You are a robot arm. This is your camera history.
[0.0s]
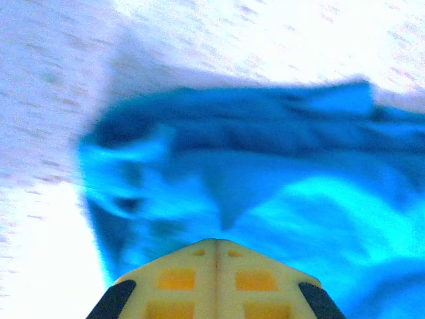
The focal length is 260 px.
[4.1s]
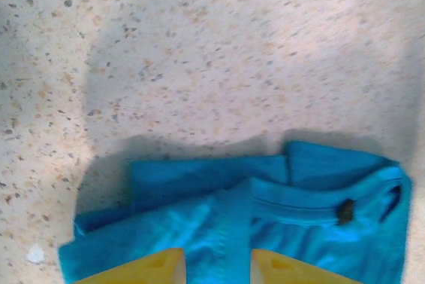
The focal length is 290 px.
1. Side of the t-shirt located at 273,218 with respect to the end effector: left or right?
Right.
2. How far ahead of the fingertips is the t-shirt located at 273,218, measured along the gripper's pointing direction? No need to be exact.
7cm.
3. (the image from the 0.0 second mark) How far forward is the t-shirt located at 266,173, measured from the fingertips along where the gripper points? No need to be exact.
2cm.
